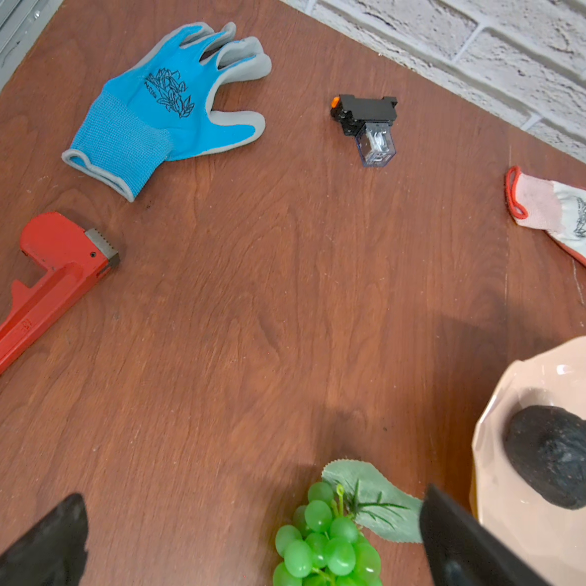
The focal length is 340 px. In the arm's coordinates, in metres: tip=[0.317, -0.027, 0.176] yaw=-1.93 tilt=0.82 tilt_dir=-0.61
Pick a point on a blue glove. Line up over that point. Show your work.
Blue glove: at (151, 122)
Where the gripper would land: (199, 455)
Offset right in the image ≈ -0.058 m
Offset up in the image ≈ 0.259 m
Image right, in the arm's axes = (cos(yaw), sin(yaw)) = (cos(-1.93), sin(-1.93)) = (-0.352, -0.936)
Image up, in the arm's axes = (-sin(yaw), cos(yaw)) = (0.936, -0.352)
Move = offset right · image right + offset up · image up = -0.058 · (-0.352, -0.936) + 0.259 · (0.936, -0.352) = (0.263, -0.037) m
Target = tip + move = (0.317, -0.027) + (0.263, -0.037) = (0.580, -0.064) m
Length of the move = √(0.263² + (-0.037)²) = 0.266 m
Lined up before the move (within 0.02 m)? 0.266 ≥ 0.02, so no
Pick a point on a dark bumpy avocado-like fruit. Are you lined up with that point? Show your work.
Dark bumpy avocado-like fruit: at (554, 445)
Where the gripper would land: (199, 455)
Offset right in the image ≈ 0.265 m
Offset up in the image ≈ 0.006 m
Image right, in the arm's axes = (cos(yaw), sin(yaw)) = (cos(-1.93), sin(-1.93)) = (-0.352, -0.936)
Image up, in the arm's axes = (-sin(yaw), cos(yaw)) = (0.936, -0.352)
Move = offset right · image right + offset up · image up = 0.265 · (-0.352, -0.936) + 0.006 · (0.936, -0.352) = (-0.088, -0.250) m
Target = tip + move = (0.317, -0.027) + (-0.088, -0.250) = (0.229, -0.277) m
Length of the move = √((-0.088)² + (-0.250)²) = 0.265 m
Lined up (within 0.02 m)? 0.265 ≥ 0.02, so no
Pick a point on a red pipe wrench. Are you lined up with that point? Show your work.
Red pipe wrench: at (78, 258)
Where the gripper would land: (199, 455)
Offset right in the image ≈ -0.096 m
Offset up in the image ≈ 0.128 m
Image right, in the arm's axes = (cos(yaw), sin(yaw)) = (cos(-1.93), sin(-1.93)) = (-0.352, -0.936)
Image up, in the arm's axes = (-sin(yaw), cos(yaw)) = (0.936, -0.352)
Move = offset right · image right + offset up · image up = -0.096 · (-0.352, -0.936) + 0.128 · (0.936, -0.352) = (0.154, 0.045) m
Target = tip + move = (0.317, -0.027) + (0.154, 0.045) = (0.471, 0.018) m
Length of the move = √(0.154² + 0.045²) = 0.160 m
Lined up (within 0.02 m)? 0.160 ≥ 0.02, so no
